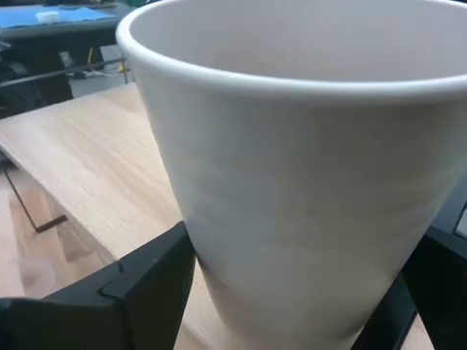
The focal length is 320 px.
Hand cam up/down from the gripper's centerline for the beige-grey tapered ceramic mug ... up
